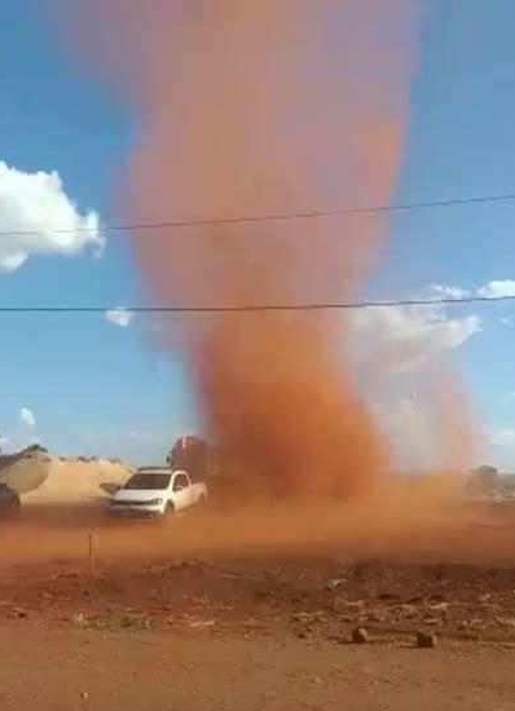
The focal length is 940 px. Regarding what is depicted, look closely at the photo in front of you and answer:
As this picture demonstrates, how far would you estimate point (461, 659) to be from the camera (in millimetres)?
8164

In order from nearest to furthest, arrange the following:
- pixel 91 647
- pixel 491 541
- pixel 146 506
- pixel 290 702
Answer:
pixel 290 702
pixel 91 647
pixel 491 541
pixel 146 506

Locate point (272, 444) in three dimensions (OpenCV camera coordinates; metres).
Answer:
(0.53, 3.19, 33.88)

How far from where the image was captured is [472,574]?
1395 centimetres

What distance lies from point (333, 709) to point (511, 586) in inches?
277

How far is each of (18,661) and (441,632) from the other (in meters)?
4.24

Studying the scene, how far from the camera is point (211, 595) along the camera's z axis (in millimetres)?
12770

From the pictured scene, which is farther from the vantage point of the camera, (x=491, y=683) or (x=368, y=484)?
(x=368, y=484)

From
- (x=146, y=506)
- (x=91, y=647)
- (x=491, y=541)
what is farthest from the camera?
(x=146, y=506)

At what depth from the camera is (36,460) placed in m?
46.7

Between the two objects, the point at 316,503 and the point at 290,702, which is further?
the point at 316,503

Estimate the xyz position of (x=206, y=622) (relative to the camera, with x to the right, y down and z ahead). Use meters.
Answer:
(-0.58, 3.02, 10.57)

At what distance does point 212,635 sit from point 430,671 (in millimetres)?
2721

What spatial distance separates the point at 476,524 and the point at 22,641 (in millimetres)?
18552

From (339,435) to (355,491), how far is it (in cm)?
225

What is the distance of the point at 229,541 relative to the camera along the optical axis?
20744 millimetres

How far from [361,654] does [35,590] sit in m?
6.32

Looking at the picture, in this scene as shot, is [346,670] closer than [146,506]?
Yes

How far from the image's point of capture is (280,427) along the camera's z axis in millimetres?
33585

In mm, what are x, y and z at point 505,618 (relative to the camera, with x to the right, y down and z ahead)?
(2758, 2933, 10488)

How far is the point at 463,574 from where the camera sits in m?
14.0

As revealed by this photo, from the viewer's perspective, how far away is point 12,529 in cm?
2457

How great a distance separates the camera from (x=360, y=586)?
13129 mm
